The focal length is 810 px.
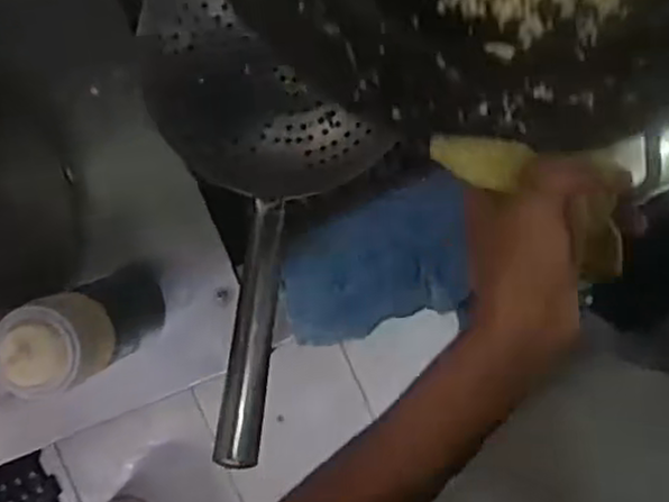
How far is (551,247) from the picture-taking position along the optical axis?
44.7 cm

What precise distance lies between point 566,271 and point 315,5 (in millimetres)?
241

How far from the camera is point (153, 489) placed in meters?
1.71

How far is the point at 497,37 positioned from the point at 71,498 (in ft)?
4.67

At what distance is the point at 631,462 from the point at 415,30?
0.34 meters

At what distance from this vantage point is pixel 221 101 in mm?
712

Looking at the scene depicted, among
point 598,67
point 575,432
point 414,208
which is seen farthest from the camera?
point 414,208

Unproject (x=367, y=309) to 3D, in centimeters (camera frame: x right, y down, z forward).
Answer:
(2.8, 4.9, 68.7)

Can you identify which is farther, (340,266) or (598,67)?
(340,266)

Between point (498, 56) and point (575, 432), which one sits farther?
point (498, 56)

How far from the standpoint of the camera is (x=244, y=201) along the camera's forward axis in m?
0.67

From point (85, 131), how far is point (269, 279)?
0.22m

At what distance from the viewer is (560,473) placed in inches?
12.95

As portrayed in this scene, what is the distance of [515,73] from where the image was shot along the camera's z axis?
1.799ft

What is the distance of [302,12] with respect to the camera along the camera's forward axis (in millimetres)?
528

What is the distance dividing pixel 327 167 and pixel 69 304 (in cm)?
23.8

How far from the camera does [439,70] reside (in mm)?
546

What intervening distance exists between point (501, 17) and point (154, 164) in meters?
0.39

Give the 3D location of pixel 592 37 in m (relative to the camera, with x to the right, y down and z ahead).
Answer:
(0.179, -0.149, 0.554)

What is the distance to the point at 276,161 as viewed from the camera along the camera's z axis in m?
0.70

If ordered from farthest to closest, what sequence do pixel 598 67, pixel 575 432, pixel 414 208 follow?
pixel 414 208 > pixel 598 67 > pixel 575 432

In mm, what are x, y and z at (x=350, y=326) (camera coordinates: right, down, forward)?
(14, 63, 690)
